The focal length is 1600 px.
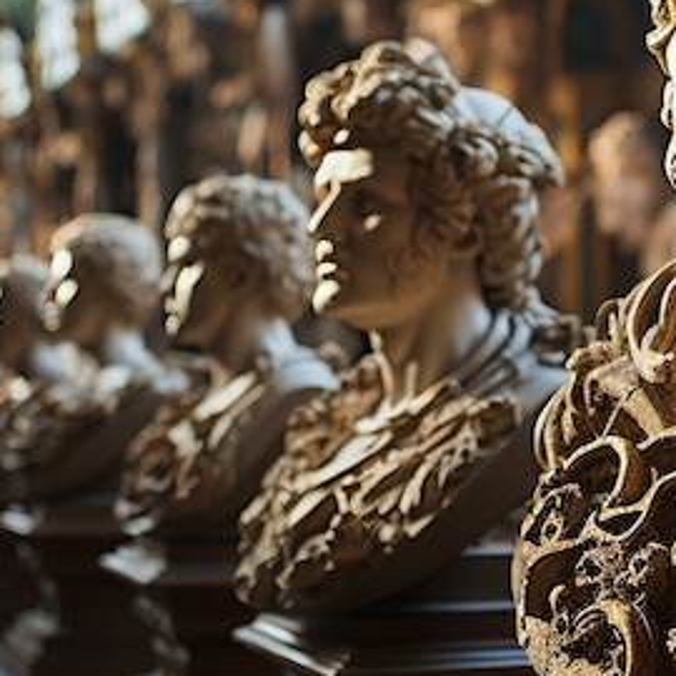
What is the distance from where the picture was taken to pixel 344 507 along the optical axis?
2411mm

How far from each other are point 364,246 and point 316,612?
22.6 inches

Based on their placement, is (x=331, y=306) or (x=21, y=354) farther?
(x=21, y=354)

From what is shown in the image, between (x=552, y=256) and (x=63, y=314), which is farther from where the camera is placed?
(x=552, y=256)

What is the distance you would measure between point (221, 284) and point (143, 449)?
0.45 m

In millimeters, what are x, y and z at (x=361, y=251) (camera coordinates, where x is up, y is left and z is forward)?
(136, -38, 2540)

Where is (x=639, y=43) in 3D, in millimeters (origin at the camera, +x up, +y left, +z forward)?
(1369, -1400, 7385)

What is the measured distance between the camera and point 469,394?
249 cm

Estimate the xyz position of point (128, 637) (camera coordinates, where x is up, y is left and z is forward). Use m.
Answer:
(-0.82, 0.57, 4.46)

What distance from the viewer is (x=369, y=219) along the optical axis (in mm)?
2536

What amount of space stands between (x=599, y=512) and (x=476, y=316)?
0.97m

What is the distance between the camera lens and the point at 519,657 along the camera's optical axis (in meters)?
2.39

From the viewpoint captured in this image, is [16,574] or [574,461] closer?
[574,461]

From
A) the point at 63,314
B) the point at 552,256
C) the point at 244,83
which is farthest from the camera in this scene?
the point at 244,83

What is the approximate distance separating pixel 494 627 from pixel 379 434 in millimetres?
363

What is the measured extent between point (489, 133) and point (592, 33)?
529 cm

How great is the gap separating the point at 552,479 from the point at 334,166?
3.04 feet

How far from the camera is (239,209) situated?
350 cm

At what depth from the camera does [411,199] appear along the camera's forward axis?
100 inches

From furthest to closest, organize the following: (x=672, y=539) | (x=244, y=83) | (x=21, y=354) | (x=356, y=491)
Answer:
(x=244, y=83), (x=21, y=354), (x=356, y=491), (x=672, y=539)

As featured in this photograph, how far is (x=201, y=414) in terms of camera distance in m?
3.51

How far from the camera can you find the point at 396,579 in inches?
92.5

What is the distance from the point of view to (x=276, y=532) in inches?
101
